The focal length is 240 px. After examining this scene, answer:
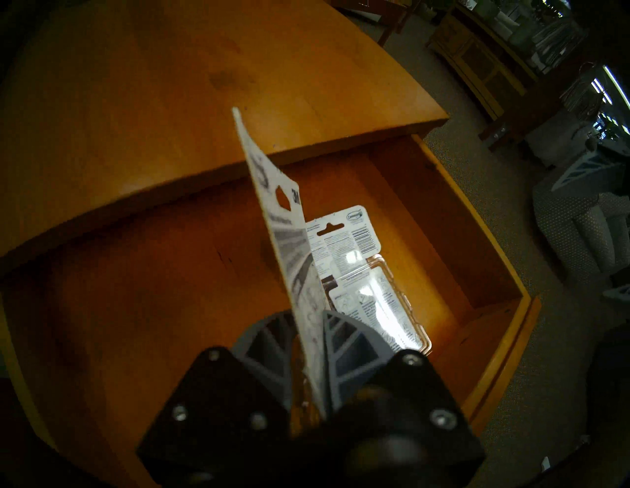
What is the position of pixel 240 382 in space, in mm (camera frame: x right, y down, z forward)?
(-22, 41, 68)

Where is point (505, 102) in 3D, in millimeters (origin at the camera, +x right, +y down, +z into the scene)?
(1738, -1299, 1811)

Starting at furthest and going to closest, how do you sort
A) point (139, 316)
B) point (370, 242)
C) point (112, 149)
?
point (370, 242) → point (139, 316) → point (112, 149)

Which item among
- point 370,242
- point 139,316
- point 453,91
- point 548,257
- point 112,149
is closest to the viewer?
point 112,149

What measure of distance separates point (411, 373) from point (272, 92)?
0.220 m

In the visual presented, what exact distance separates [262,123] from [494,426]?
4.464 ft

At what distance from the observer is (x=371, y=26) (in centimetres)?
201.4

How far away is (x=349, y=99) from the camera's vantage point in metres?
0.229

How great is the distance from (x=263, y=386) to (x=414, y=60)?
2863 millimetres

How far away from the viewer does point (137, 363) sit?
0.168m

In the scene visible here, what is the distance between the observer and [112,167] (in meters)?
0.121

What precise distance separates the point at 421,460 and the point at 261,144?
0.181 m

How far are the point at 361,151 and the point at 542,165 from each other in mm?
3283

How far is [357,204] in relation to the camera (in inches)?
12.43

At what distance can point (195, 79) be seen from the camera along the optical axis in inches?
6.68

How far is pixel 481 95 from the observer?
2000 mm

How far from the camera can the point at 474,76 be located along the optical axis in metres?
2.037

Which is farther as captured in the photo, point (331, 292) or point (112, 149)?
point (331, 292)

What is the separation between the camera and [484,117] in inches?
82.27

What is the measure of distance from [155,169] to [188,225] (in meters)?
0.103

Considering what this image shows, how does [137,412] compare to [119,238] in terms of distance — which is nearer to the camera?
[137,412]

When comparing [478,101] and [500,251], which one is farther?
[478,101]

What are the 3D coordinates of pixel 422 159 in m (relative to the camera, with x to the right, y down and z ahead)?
(0.139, -0.110, 0.295)
